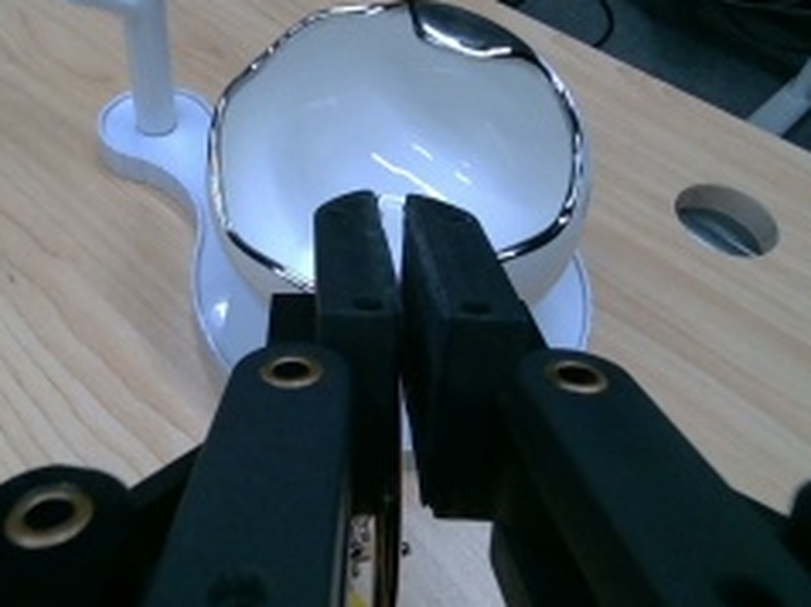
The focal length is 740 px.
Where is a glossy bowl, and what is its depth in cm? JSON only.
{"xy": [396, 104], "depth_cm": 31.4}
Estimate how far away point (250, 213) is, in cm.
27.7
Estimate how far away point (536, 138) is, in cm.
27.5
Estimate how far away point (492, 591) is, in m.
0.243
